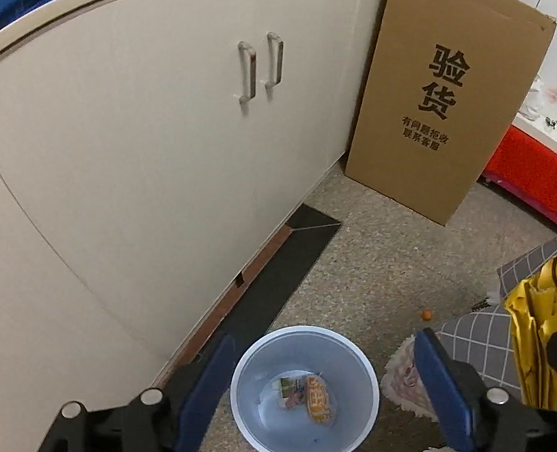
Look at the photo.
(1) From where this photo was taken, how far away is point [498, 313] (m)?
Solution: 0.269
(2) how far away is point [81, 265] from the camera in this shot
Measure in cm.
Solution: 32.2
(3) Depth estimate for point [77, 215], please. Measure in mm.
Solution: 291
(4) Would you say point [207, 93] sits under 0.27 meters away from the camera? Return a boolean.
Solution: False
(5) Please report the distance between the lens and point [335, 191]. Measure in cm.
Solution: 108.4
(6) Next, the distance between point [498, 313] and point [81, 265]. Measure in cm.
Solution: 50.8
